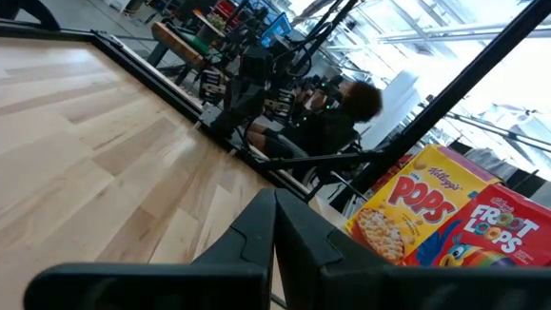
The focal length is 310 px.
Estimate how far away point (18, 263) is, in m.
0.232
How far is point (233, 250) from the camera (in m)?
0.063
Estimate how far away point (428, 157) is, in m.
0.305
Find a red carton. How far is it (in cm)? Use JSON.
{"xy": [495, 234], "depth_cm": 22.0}
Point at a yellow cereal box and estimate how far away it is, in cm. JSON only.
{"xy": [440, 181], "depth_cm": 28.4}
